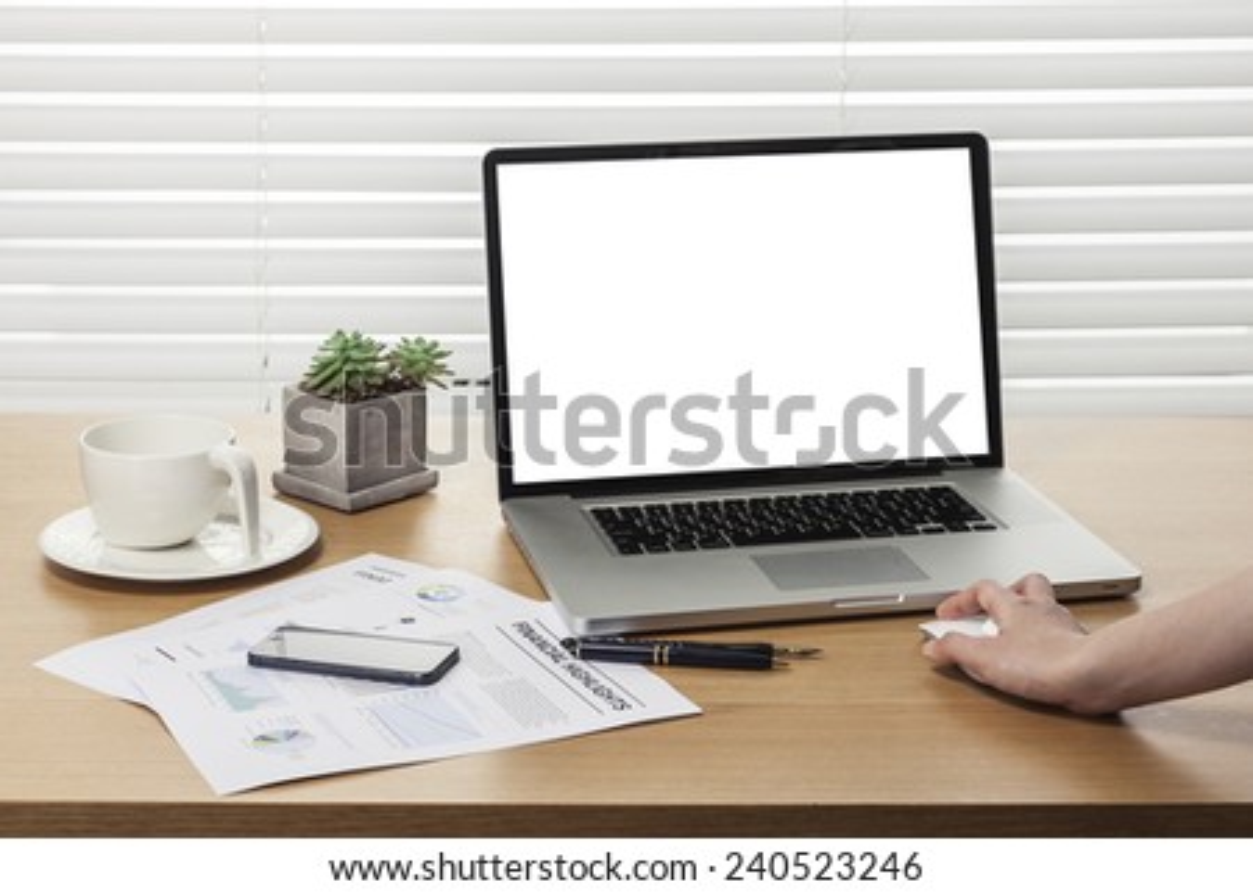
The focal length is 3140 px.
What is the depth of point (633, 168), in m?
2.062
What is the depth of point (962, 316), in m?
2.104
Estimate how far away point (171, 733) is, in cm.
169.4
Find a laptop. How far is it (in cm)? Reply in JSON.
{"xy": [758, 385], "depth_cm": 207.9}
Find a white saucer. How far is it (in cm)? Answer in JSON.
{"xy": [182, 558], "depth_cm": 192.7}
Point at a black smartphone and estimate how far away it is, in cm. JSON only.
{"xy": [355, 655], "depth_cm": 178.4}
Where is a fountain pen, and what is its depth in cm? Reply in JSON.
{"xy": [686, 653], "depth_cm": 179.0}
